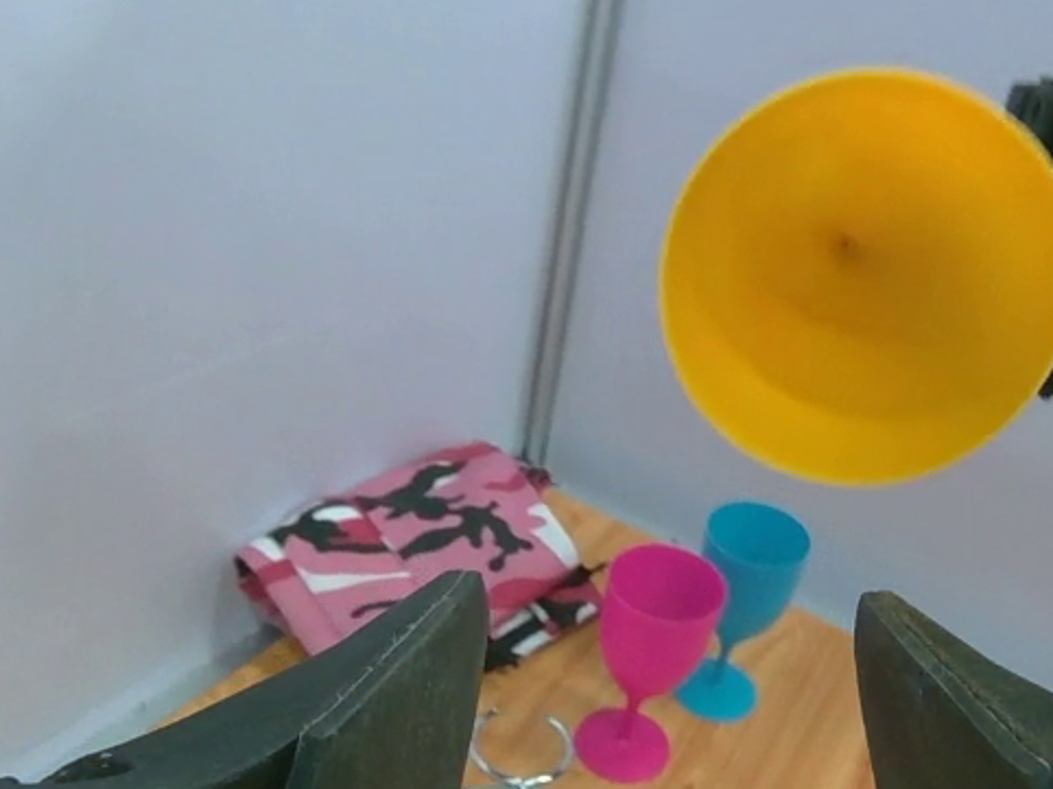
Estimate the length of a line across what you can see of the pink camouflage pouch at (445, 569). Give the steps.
Physical size ≈ 23.1 cm
Edge pixels: (288, 633), (558, 524)
Apparent size = √((558 − 288)² + (633 − 524)²) = 291 px
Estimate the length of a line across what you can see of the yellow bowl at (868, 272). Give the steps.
Physical size ≈ 8.2 cm
Edge pixels: (869, 71), (869, 484)
Apparent size = 484 − 71 = 413 px
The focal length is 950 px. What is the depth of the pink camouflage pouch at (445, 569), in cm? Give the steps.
Distance from the camera = focal length × physical size ÷ apparent size = 950 × 23.1 ÷ 291 = 75.4 cm
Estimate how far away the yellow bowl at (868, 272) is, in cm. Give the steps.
Distance from the camera = focal length × physical size ÷ apparent size = 950 × 8.2 ÷ 413 = 18.9 cm
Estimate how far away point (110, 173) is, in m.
0.51
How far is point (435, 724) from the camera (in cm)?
12.0
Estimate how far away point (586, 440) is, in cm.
104.4
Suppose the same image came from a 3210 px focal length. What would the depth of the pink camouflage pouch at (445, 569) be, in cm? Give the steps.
Distance from the camera = focal length × physical size ÷ apparent size = 3210 × 23.1 ÷ 291 = 254.8 cm
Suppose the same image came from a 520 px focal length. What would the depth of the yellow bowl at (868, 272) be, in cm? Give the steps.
Distance from the camera = focal length × physical size ÷ apparent size = 520 × 8.2 ÷ 413 = 10.3 cm
